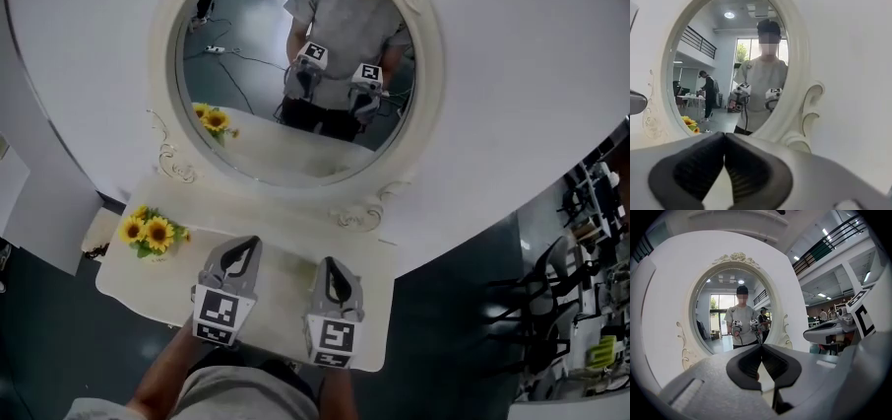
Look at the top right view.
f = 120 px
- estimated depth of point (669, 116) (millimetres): 345
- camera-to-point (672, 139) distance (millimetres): 342
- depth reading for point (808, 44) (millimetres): 257
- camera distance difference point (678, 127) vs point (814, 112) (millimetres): 88
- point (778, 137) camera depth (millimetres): 283
